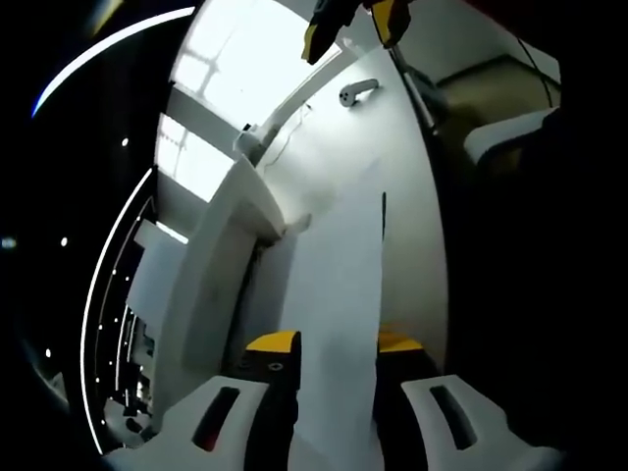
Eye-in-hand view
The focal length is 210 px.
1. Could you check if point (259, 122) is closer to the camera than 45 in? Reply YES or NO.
NO.
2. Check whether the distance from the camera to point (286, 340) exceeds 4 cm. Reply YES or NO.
YES.
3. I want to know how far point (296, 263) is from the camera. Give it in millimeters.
245 mm.
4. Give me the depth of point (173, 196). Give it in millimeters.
3929 mm.
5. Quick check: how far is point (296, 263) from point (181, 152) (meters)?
4.085 m.
